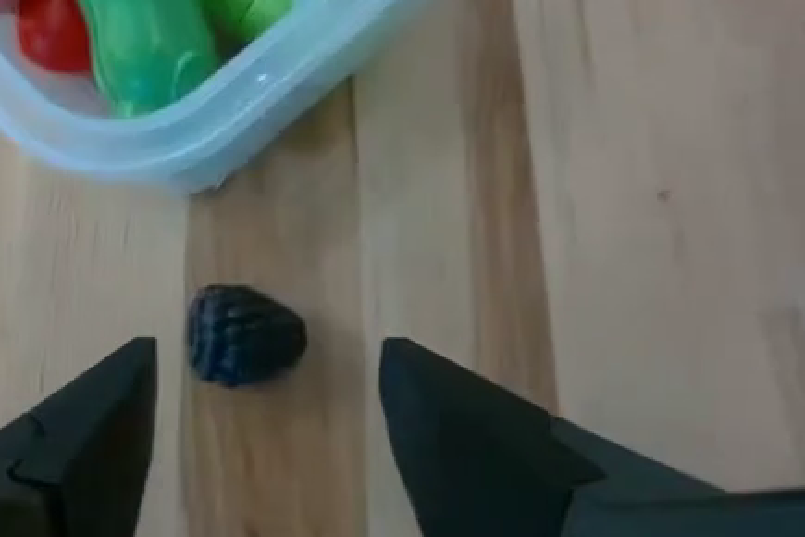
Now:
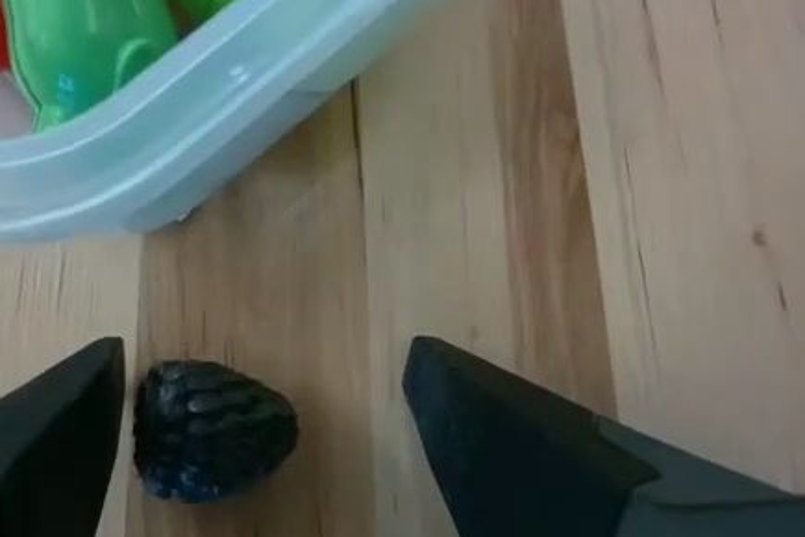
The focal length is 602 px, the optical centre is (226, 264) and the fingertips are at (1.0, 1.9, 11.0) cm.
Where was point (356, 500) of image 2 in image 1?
[349, 390]
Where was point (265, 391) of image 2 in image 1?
[282, 307]
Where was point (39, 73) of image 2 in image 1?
[115, 75]
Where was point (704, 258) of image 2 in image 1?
[620, 210]
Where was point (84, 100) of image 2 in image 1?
[150, 96]
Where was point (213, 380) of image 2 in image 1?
[244, 297]
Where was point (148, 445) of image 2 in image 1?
[197, 347]
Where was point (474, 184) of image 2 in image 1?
[444, 157]
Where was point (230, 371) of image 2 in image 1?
[256, 292]
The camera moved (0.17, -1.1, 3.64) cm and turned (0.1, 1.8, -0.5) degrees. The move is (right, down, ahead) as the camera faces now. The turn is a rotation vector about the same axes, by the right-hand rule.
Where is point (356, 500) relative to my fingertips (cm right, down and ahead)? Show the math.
Same point in image 1: (349, 390)
Lens distortion: small
Corrected for the turn = (349, 390) rotated by (-0.1, -1.8, 0.5) degrees = (328, 391)
Shift in y = 391 - 500 = -109 px
Pixels from centre = 391 - 264 = 127 px
Depth = (focal length * move down - pixels from centre * move ahead) / shift = (602 * (-1.1) - 127 * 3.64) / (-109) = (-662.2 - 462.28) / (-109) = -1124.48 / (-109) = 10.3 cm
Right of the camera = (x - centre x) * depth / focal length = (356 - 226) * 10.3 / 602 = 2.2 cm
Down from the camera = (y - centre y) * depth / focal length = (500 - 264) * 10.3 / 602 = 4.0 cm
From the fingertips = (right, down, depth) - fingertips = (2.2, 4.0, 10.3) - (1.0, 1.9, 11.0) = (1.2, 2.1, -0.7) cm
If I closed now, would that point be between the fingertips? no
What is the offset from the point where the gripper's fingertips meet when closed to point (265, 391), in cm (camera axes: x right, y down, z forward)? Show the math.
Same point in image 1: (282, 307)
Lens distortion: small
Corrected for the turn = (282, 307) rotated by (-0.1, -1.8, 0.5) degrees = (263, 308)
Shift in y = 308 - 391 = -83 px
Pixels from centre = 308 - 264 = 44 px
Depth = (focal length * move down - pixels from centre * move ahead) / shift = (602 * (-1.1) - 44 * 3.64) / (-83) = (-662.2 - 160.16) / (-83) = -822.36 / (-83) = 9.9 cm
Right of the camera = (x - centre x) * depth / focal length = (265 - 226) * 9.9 / 602 = 0.6 cm
Down from the camera = (y - centre y) * depth / focal length = (391 - 264) * 9.9 / 602 = 2.1 cm
From the fingertips = (right, down, depth) - fingertips = (0.6, 2.1, 9.9) - (1.0, 1.9, 11.0) = (-0.4, 0.2, -1.1) cm
If I closed now, would that point be between the fingertips? yes
